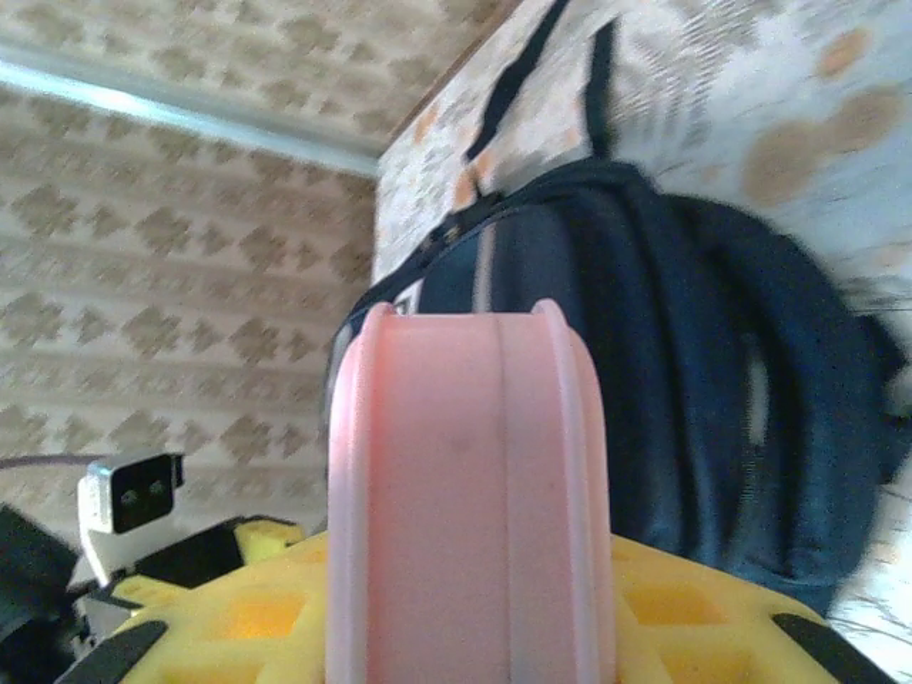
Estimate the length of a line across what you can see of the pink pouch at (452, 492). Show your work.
Physical size ≈ 3.1 cm
Edge pixels: (328, 492), (607, 492)
Apparent size = 607 − 328 = 279 px
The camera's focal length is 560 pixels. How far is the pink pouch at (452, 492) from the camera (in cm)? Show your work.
Depth = focal length × physical size / apparent size = 560 × 3.1 / 279 = 6.2 cm
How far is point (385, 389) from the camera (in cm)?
6.4
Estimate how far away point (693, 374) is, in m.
0.247
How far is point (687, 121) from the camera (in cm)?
35.2
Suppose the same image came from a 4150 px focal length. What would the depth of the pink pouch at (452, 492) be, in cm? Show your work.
Depth = focal length × physical size / apparent size = 4150 × 3.1 / 279 = 46.1 cm
